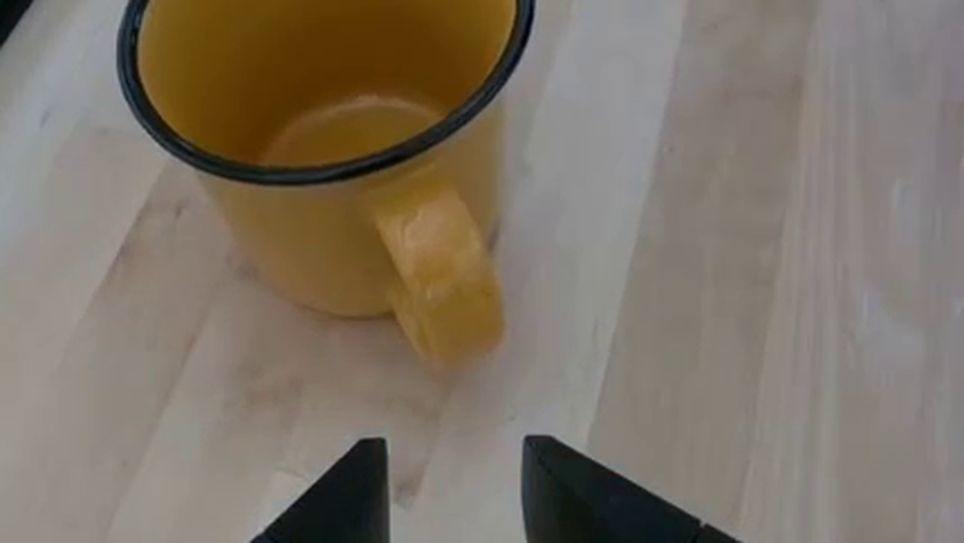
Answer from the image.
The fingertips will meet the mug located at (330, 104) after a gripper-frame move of 31 mm to the left, 42 mm up and 201 mm forward.
